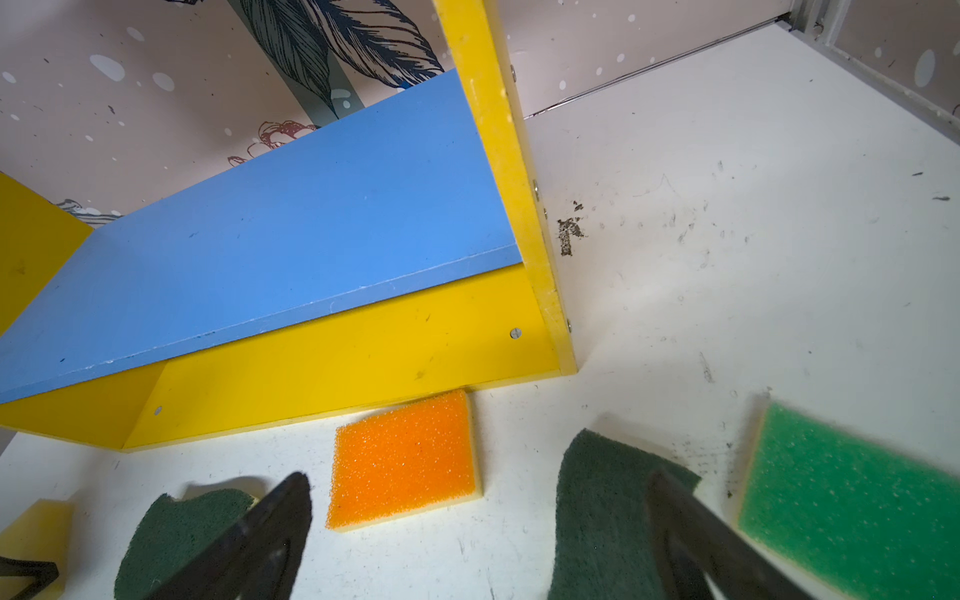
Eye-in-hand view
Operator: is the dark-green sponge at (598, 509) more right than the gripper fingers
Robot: yes
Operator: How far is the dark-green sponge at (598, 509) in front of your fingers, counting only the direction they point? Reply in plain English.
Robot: 2.3 inches from the fingertips.
